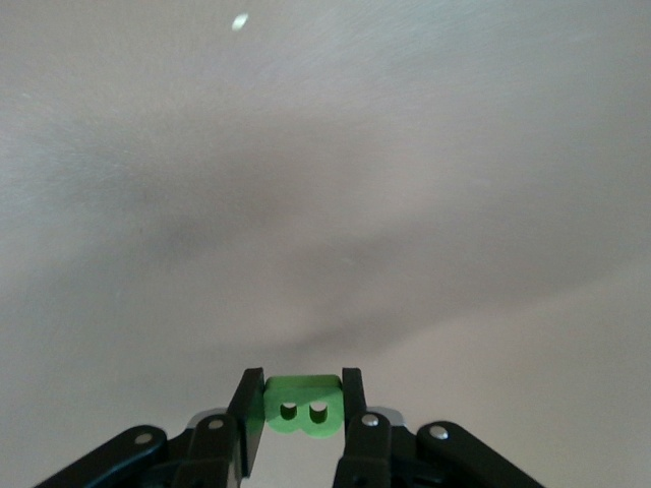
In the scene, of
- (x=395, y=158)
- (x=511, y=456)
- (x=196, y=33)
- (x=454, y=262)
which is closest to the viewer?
(x=196, y=33)

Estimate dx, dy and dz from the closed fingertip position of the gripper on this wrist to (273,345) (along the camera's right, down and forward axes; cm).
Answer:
(-1.6, -1.0, 3.3)

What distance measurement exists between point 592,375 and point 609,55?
0.171m

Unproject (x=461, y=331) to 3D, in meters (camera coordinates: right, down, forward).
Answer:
(0.070, 0.045, 0.205)

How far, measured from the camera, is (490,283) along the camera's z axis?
197mm

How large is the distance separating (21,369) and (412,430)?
0.673 ft

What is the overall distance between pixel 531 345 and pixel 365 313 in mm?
96

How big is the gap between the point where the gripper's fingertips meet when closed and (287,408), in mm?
10

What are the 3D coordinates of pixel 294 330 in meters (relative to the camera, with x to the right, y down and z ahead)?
(-0.016, 0.042, 0.195)

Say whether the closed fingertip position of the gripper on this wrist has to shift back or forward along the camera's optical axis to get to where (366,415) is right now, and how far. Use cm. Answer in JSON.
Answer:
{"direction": "back", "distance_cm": 4.7}

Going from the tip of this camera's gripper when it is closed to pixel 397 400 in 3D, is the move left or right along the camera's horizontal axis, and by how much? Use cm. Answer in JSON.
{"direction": "right", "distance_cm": 4.9}

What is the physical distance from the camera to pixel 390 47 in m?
0.154

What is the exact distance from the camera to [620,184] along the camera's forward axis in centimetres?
18.6

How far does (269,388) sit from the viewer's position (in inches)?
6.13

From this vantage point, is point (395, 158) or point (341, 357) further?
point (341, 357)

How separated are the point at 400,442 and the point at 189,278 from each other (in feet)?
0.379

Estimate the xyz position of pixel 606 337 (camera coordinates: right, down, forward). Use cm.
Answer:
(15.5, 5.1, 21.7)

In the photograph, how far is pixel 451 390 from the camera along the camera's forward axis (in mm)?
218

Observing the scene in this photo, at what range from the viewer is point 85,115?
15.2cm

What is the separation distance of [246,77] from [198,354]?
5.13 inches

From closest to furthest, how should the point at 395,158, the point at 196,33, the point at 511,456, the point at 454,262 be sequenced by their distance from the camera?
the point at 196,33
the point at 395,158
the point at 454,262
the point at 511,456

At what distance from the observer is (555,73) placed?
0.540 feet

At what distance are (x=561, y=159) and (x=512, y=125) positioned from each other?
3.0 cm

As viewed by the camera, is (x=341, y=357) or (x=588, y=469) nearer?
(x=341, y=357)

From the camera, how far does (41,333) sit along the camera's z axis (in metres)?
0.182

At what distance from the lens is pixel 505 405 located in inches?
8.93

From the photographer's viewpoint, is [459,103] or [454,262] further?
[454,262]
